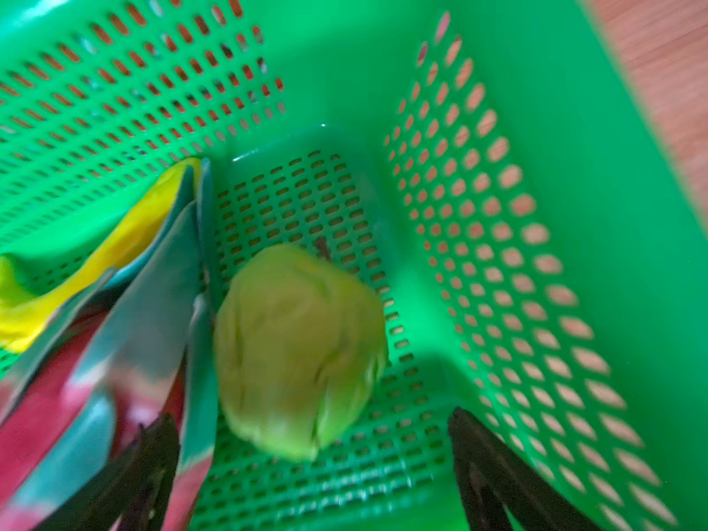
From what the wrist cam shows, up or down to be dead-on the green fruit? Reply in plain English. I'd say up.
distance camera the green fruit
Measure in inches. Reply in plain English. It's about 4.1 inches away.
